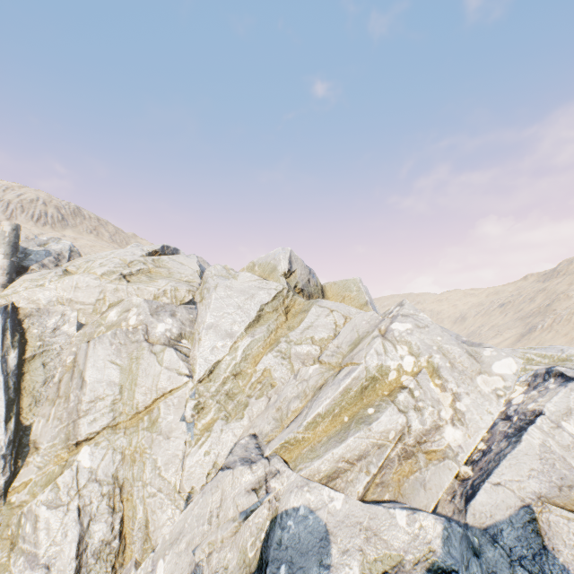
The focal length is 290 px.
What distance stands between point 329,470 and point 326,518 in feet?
4.58

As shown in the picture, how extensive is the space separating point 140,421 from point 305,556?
33.3 feet

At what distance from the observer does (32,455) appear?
46.4 feet

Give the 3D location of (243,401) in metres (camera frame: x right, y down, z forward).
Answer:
(-1.98, 5.20, 13.04)

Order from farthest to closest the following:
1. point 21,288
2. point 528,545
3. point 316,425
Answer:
point 21,288
point 316,425
point 528,545

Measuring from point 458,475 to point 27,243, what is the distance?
1199 inches

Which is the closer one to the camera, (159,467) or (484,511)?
(484,511)

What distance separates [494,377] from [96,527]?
15.2 m

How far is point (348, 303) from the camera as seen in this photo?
2186 centimetres

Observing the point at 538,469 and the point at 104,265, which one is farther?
the point at 104,265

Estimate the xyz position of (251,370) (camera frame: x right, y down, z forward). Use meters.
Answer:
(-1.76, 4.17, 14.28)

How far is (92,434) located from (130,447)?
2.05m

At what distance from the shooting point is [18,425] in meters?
14.9

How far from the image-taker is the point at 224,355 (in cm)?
1441

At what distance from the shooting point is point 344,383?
9328 mm

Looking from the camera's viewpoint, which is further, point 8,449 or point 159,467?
point 8,449

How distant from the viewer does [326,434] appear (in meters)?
8.98

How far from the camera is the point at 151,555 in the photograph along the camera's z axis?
8.46 m

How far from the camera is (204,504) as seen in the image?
8.81m

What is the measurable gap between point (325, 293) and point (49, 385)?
1829 cm

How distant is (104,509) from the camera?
1141cm

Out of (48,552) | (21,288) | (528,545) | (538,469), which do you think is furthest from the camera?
(21,288)

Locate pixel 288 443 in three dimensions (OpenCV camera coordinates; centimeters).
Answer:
(4, 498, 912)
